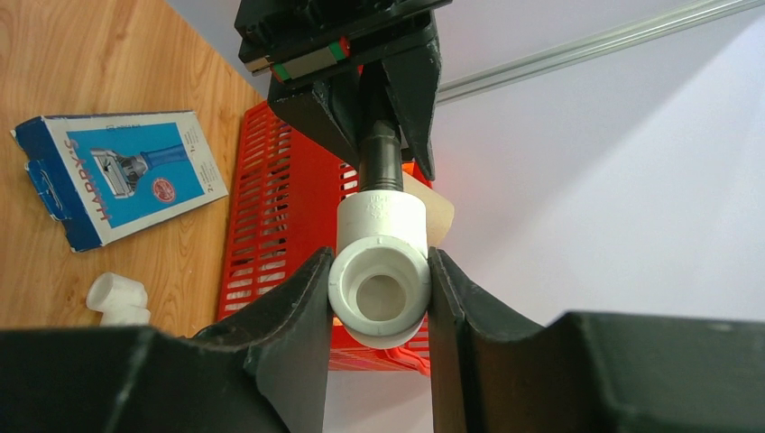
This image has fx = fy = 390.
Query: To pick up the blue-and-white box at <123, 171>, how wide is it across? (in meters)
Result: 0.112 m
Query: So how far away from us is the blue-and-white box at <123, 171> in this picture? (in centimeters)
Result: 36.9 cm
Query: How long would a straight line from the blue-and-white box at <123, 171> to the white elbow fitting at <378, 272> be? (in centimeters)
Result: 34.3 cm
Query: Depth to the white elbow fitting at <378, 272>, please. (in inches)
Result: 5.4 in
